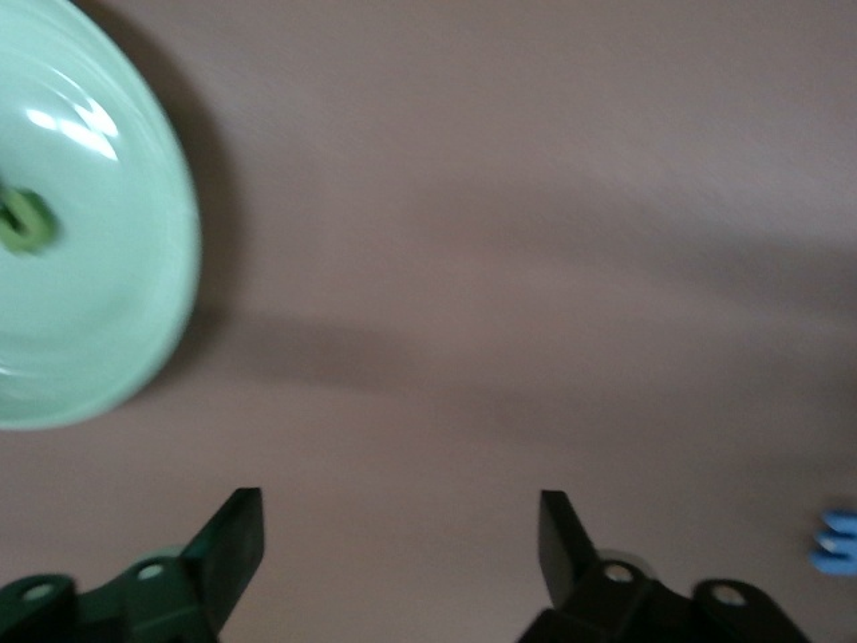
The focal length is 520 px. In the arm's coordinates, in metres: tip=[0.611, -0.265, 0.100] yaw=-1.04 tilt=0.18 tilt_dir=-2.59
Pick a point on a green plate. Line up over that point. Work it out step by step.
Green plate: pixel (94, 307)
Spot straight below the gripper: (411, 394)
Offset right in the picture ≈ -0.149 m
Offset up in the picture ≈ 0.050 m
Picture right, in the arm's axes = (cos(yaw), sin(yaw)) = (cos(-1.04), sin(-1.04)) = (0.506, -0.862)
Picture up, in the arm's axes = (-sin(yaw), cos(yaw)) = (0.862, 0.506)
Move = offset right × picture right + offset up × picture up = -0.149 × (0.506, -0.862) + 0.050 × (0.862, 0.506) = (-0.032, 0.154) m
New position = tip + move = (0.611, -0.265) + (-0.032, 0.154) = (0.579, -0.111) m
Length of the move = √((-0.032)² + 0.154²) = 0.157 m
Lined up before moving (within 0.02 m)? 0.157 ≥ 0.02, so no
